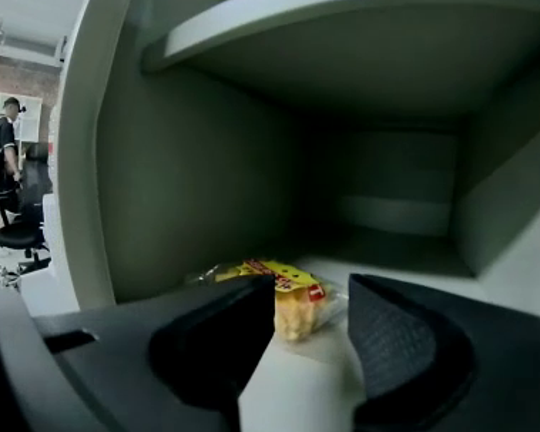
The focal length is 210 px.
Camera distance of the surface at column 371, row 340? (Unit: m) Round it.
It's roughly 0.09 m from the lens.
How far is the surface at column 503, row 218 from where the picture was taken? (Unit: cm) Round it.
Approximately 13 cm.
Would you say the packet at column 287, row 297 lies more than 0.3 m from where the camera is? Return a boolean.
false
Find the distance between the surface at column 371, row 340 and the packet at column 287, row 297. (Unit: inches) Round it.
I'd say 3 in.
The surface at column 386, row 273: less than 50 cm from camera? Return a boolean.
true
